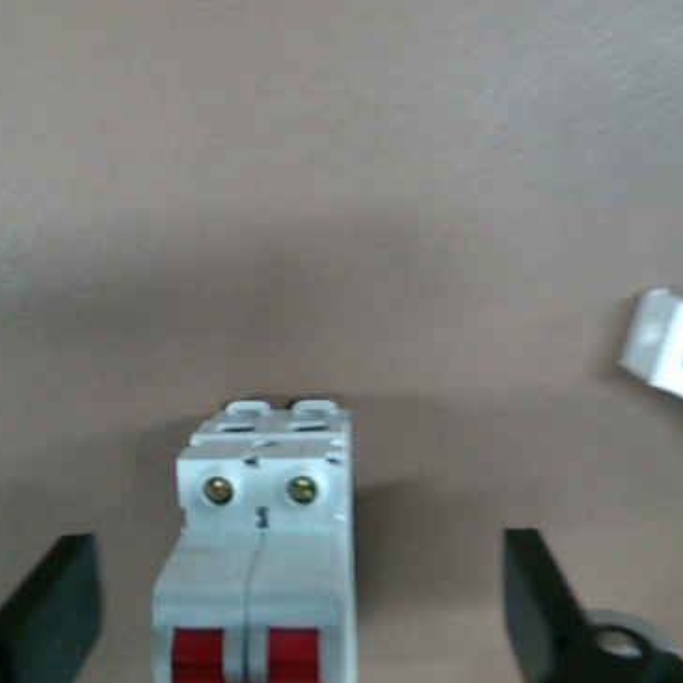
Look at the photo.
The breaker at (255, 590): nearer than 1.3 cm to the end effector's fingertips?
no
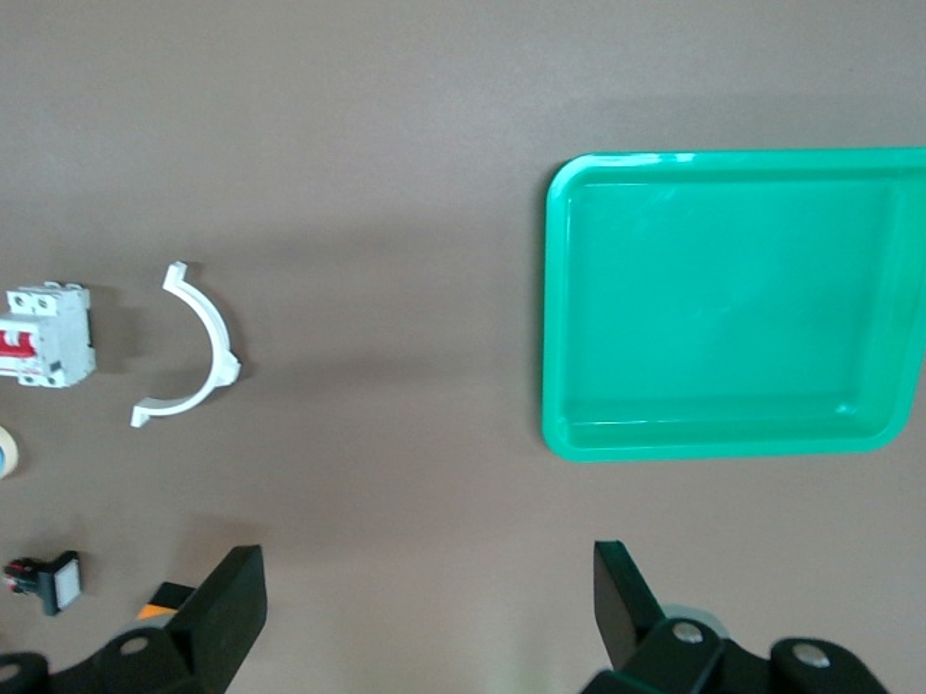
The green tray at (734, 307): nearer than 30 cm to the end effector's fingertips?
no
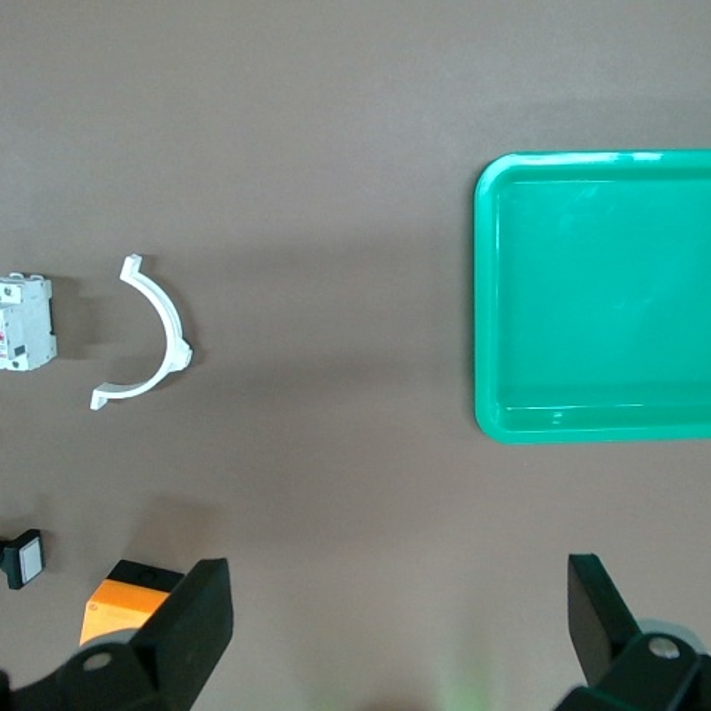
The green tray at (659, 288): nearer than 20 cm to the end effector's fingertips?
no
